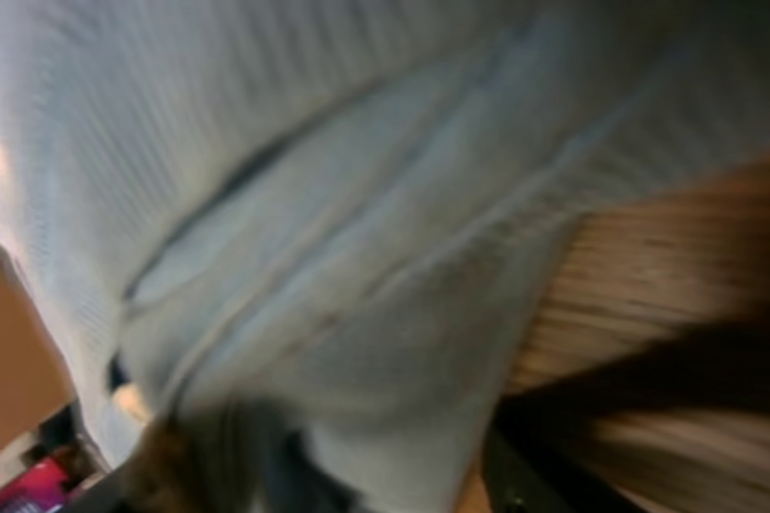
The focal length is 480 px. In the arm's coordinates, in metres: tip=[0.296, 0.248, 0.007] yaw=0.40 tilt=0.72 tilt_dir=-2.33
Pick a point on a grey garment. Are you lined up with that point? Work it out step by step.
Grey garment: pixel (280, 184)
Where the gripper would land, going straight down: (359, 431)
Offset right in the picture ≈ -0.021 m
Offset up in the picture ≈ 0.047 m
Picture right, in the arm's axes = (cos(yaw), sin(yaw)) = (cos(0.40), sin(0.40)) = (0.921, 0.389)
Picture up, in the arm's axes = (-sin(yaw), cos(yaw)) = (-0.389, 0.921)
Move = offset right × picture right + offset up × picture up = -0.021 × (0.921, 0.389) + 0.047 × (-0.389, 0.921) = (-0.038, 0.035) m
New position = tip + move = (0.296, 0.248) + (-0.038, 0.035) = (0.258, 0.283) m
Length of the move = √((-0.038)² + 0.035²) = 0.052 m
Lined up (within 0.02 m)? 0.052 ≥ 0.02, so no
